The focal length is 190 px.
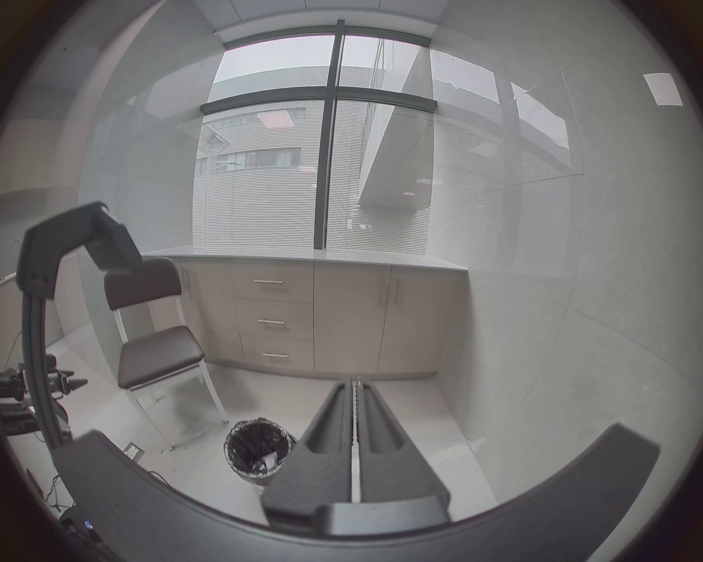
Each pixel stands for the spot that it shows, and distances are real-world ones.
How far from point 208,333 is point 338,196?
1266 millimetres

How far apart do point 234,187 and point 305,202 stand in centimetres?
60.5

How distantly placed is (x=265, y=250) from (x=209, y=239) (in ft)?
2.405

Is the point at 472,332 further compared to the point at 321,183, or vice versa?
the point at 321,183

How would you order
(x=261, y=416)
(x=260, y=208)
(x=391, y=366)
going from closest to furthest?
1. (x=261, y=416)
2. (x=391, y=366)
3. (x=260, y=208)

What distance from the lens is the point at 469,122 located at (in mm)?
741

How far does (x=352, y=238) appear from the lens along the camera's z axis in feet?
4.457

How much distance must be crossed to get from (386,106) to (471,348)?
167.4 cm

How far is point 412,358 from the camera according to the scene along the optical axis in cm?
106.5

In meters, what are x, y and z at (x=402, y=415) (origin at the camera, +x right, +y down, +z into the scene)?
(0.284, 0.740, 0.891)

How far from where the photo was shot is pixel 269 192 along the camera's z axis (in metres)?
1.268

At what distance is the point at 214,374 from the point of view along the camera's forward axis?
3.372 ft

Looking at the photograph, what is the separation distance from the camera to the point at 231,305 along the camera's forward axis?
3.115 ft

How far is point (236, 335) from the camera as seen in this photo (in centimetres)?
100.1

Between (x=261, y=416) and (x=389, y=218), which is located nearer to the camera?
(x=261, y=416)

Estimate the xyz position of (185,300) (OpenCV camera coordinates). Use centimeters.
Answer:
(-102.6, 12.0, 93.7)

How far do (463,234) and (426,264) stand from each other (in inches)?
11.09

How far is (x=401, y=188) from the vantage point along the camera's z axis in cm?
127.4

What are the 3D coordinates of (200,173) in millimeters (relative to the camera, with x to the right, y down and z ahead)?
(-1276, -910, 1212)

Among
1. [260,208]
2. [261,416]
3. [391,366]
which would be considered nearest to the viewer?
[261,416]

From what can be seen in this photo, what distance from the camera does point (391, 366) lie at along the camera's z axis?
3.532 feet

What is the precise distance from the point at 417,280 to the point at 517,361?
579 millimetres

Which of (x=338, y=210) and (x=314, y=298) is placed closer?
(x=314, y=298)
